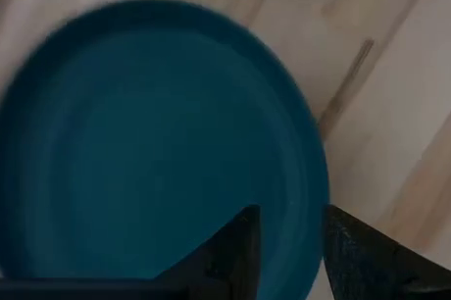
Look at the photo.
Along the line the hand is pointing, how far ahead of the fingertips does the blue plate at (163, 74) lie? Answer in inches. The blue plate at (163, 74) is 3.1 in ahead.
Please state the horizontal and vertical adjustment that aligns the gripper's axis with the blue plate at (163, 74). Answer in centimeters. Move 6.6 cm left and 4.4 cm up.
